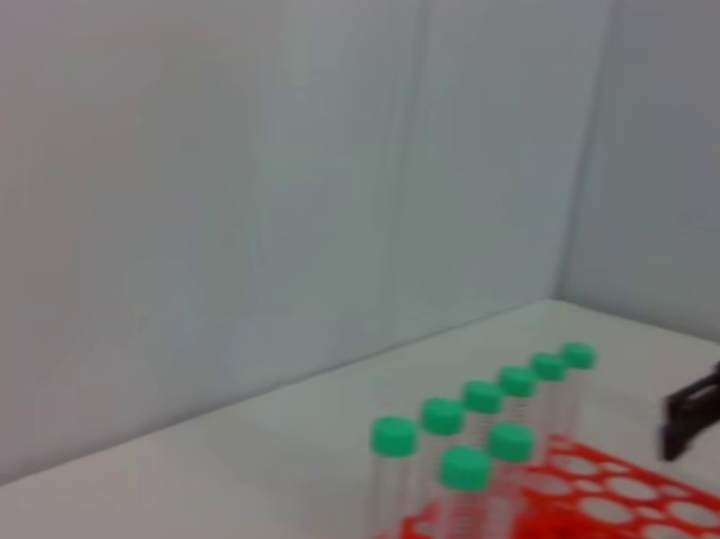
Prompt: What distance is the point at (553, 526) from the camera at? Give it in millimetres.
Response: About 417 mm

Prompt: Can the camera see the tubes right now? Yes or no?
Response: Yes

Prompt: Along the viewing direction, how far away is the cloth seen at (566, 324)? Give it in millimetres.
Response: Not in the image

